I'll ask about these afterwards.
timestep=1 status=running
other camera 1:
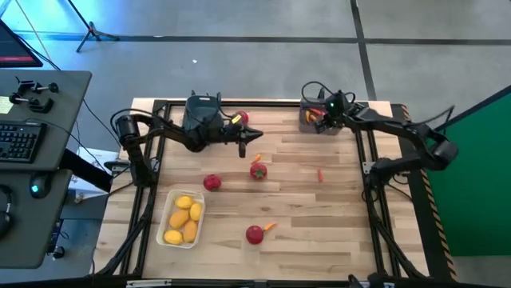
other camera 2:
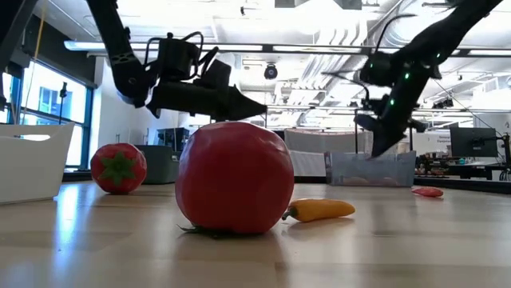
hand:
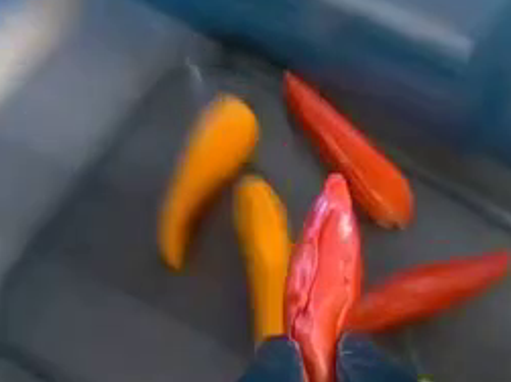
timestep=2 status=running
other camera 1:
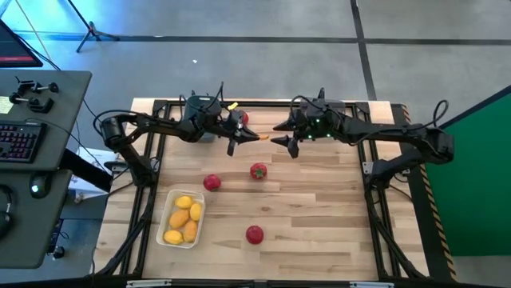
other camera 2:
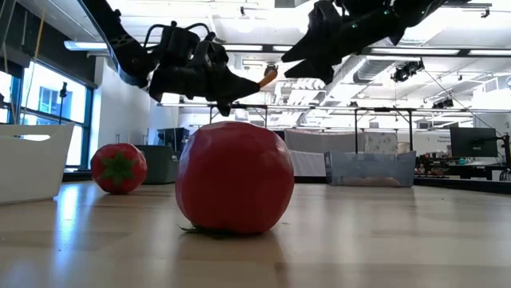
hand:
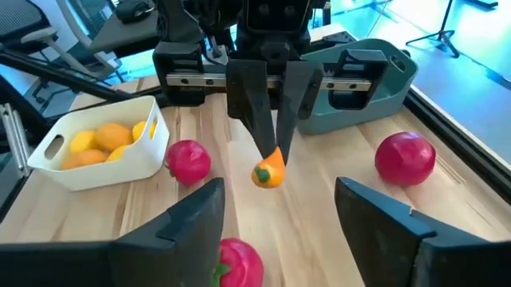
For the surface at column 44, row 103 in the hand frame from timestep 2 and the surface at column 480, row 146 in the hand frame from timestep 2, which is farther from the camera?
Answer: I think the surface at column 44, row 103 in the hand frame from timestep 2.
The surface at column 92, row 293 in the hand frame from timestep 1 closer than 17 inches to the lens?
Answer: Yes.
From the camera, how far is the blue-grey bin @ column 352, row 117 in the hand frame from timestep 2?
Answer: It's 16.3 inches away.
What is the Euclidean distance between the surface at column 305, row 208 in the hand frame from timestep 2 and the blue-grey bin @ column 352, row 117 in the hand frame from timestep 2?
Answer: That's roughly 6.6 inches.
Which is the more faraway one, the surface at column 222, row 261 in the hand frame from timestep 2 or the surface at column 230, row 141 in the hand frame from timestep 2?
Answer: the surface at column 230, row 141 in the hand frame from timestep 2
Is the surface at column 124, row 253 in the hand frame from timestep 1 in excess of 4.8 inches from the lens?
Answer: Yes.
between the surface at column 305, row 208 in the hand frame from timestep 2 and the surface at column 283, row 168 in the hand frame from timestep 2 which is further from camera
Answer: It's the surface at column 305, row 208 in the hand frame from timestep 2.
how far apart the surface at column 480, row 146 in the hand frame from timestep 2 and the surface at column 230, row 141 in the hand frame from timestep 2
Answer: Straight line: 14.5 inches.
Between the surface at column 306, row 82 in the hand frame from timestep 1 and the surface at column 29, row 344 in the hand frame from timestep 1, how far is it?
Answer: Just about 4.8 inches.
